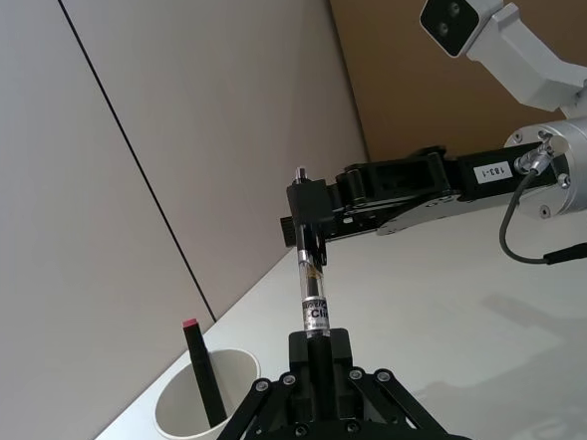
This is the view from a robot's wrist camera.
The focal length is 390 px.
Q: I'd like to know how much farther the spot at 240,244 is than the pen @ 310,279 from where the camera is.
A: 44.4 cm.
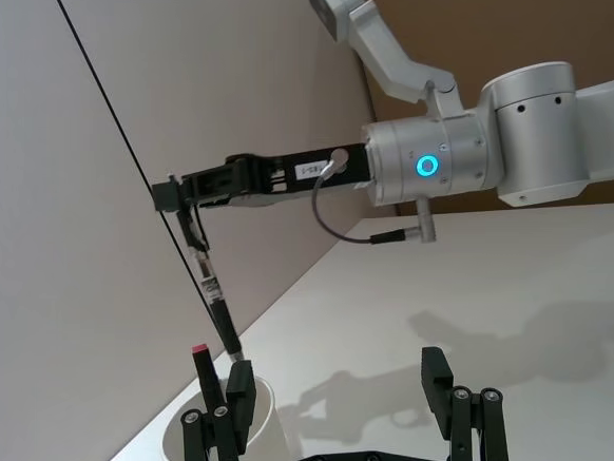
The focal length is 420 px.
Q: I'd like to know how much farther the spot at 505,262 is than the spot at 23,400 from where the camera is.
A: 20.6 cm.
